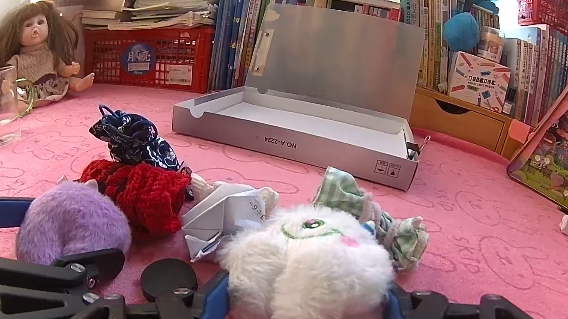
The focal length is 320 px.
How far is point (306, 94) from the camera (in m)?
0.575
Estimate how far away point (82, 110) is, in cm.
42.8
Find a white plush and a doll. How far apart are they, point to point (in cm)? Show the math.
White plush: at (312, 275), depth ≈ 11.5 cm
Doll: at (46, 57), depth ≈ 42.9 cm
Offset in the image plane ≈ 58.8 cm
Depth offset = 42.9 − 11.5 = 31.4 cm
Distance = √(offset in the image plane² + depth offset²) = √(58.8² + 31.4²) = 66.7 cm
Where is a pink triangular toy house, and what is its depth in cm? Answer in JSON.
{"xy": [557, 162], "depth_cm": 40.1}
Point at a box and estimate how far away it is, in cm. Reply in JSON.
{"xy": [479, 80], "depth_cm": 51.5}
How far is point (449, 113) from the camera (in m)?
0.551
